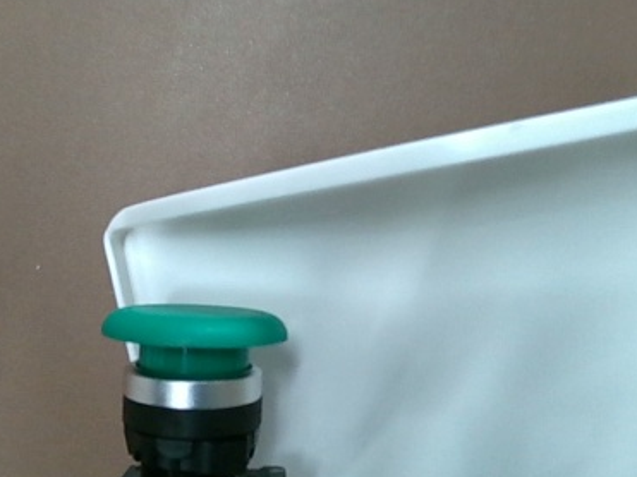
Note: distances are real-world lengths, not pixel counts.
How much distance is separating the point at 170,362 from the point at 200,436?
0.64 inches

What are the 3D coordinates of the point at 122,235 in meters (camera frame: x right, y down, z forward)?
(-0.049, -0.001, 0.162)

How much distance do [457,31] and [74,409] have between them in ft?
0.656

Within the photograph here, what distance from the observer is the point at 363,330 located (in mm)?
176

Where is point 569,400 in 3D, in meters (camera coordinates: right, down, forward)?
(0.063, 0.041, 0.174)

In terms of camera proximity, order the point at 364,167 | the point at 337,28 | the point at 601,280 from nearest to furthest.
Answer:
the point at 364,167 < the point at 601,280 < the point at 337,28

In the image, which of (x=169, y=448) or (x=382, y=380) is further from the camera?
(x=382, y=380)

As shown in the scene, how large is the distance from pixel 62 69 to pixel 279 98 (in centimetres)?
8.1

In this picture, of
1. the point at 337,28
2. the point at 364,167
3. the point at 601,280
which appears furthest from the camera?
the point at 337,28

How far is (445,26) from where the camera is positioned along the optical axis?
0.793ft

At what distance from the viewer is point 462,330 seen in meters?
0.174

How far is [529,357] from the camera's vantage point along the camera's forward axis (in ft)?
0.570

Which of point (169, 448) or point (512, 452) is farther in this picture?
point (512, 452)

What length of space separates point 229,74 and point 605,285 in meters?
0.144

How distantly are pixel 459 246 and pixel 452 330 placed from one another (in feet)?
0.074

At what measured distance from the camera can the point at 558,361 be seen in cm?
17.3

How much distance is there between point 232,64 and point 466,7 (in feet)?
0.270

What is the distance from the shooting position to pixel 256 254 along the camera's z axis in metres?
0.169

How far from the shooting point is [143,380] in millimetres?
132

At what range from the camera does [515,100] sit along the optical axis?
0.800 feet

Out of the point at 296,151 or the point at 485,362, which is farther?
the point at 296,151

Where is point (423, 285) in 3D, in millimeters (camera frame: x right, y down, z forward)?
(26, 12, 172)

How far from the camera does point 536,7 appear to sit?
9.51 inches
